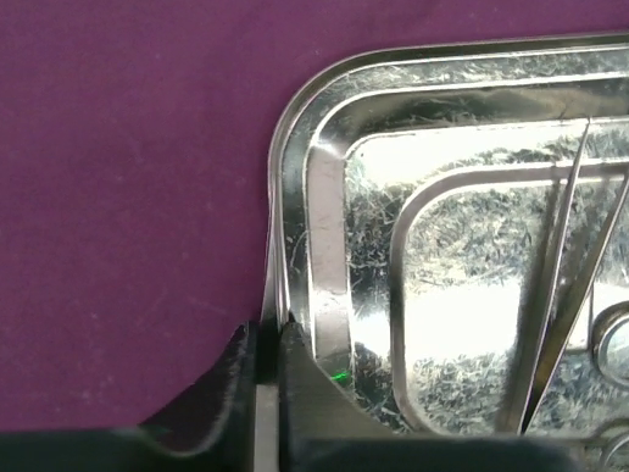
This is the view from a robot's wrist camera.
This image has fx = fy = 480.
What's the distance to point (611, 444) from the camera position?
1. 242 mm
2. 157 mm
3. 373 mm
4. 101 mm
2.
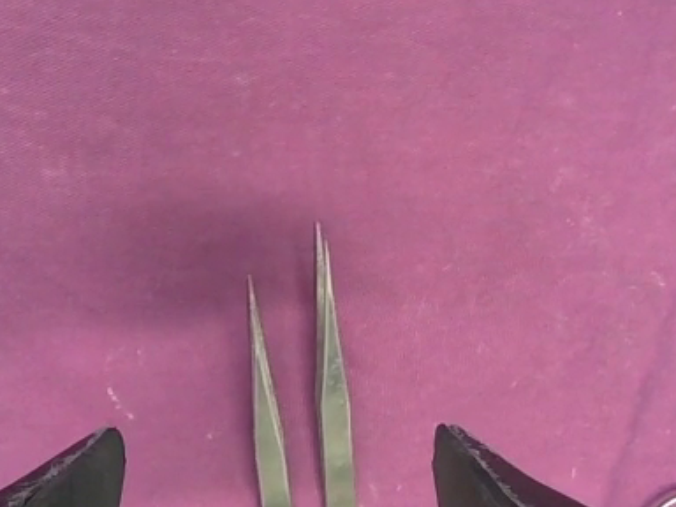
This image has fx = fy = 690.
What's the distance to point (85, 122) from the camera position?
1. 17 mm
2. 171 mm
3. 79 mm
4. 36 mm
2.
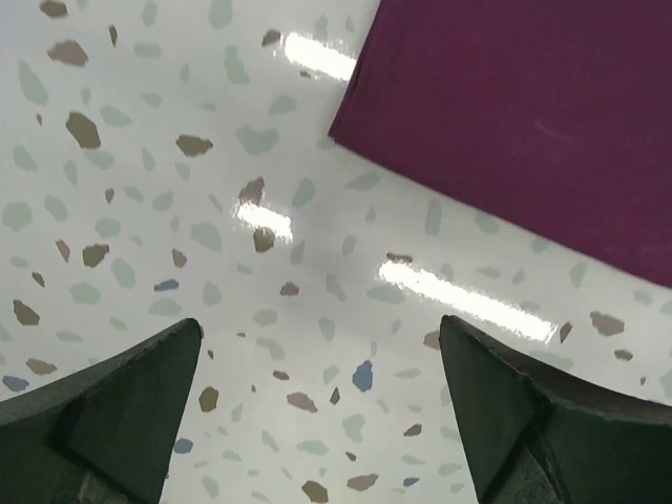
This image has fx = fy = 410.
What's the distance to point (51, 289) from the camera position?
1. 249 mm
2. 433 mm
1.
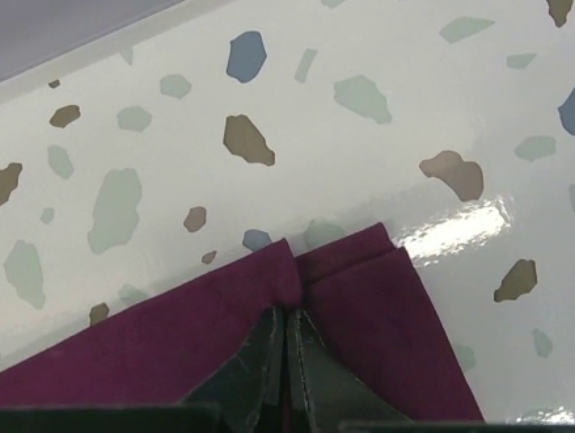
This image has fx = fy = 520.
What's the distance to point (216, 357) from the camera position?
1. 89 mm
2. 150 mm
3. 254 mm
2.
